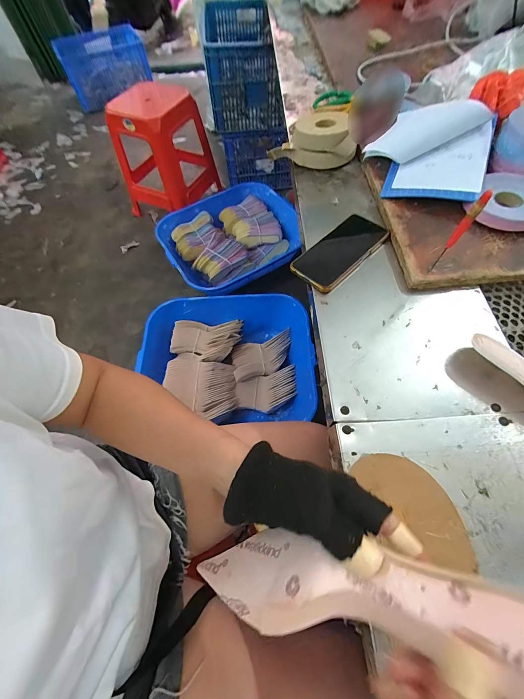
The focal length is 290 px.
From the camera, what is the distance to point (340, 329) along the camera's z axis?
0.396 meters

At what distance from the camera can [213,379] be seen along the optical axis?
1010 millimetres

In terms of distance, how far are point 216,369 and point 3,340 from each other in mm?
827

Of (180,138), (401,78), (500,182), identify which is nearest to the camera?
(500,182)

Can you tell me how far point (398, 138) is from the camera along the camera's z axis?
1.664ft

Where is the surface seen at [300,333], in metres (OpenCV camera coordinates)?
(0.152, -0.063, 1.131)

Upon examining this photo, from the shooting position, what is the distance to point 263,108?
1.354 m

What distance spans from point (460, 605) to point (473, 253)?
1.391ft

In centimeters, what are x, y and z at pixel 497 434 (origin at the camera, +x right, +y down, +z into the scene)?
(25.9, 9.3, 31.9)

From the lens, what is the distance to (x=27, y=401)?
0.217 m

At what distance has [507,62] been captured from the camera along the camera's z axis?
1.889ft

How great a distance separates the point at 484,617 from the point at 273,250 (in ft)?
4.477

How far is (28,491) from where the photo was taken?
16.8 centimetres

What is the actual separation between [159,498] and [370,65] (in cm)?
105.9

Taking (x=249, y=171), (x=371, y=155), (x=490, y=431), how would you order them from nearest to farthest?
1. (x=490, y=431)
2. (x=371, y=155)
3. (x=249, y=171)

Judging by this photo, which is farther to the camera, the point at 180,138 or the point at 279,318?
the point at 180,138

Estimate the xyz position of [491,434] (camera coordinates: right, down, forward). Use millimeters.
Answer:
(253, 93, 320)

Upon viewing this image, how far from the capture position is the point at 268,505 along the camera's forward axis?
0.211m

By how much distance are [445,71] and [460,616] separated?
95.9cm

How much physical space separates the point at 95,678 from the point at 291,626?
15.7 centimetres

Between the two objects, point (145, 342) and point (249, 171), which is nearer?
point (145, 342)

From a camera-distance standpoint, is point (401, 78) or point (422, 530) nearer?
point (422, 530)

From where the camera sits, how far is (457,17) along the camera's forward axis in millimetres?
788
